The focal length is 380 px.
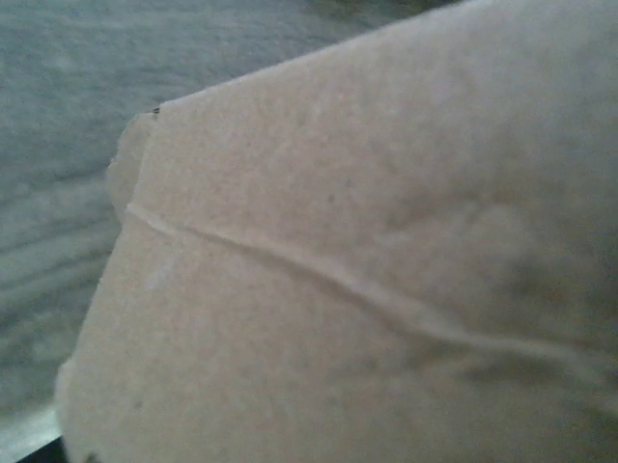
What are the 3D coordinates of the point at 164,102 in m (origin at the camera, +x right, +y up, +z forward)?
(-0.055, 0.049, 0.140)

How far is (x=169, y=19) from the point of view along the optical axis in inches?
5.65

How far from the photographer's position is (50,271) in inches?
4.67

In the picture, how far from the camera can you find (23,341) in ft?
0.373

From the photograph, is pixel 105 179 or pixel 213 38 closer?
pixel 105 179

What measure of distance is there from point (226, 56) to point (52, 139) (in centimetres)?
7.2

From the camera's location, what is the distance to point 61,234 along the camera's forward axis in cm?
12.1

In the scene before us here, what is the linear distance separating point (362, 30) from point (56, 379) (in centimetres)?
19.4

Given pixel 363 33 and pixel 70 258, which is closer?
pixel 70 258

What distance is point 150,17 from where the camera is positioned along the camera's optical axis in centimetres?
14.0

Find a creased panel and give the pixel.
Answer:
(367, 290)

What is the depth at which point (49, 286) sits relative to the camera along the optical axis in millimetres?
118

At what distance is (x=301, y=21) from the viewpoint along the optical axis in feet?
0.561

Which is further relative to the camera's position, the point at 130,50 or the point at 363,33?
the point at 363,33

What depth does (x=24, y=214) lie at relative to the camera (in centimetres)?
11.7

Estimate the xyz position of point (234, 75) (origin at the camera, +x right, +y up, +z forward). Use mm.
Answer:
(-32, 65, 154)
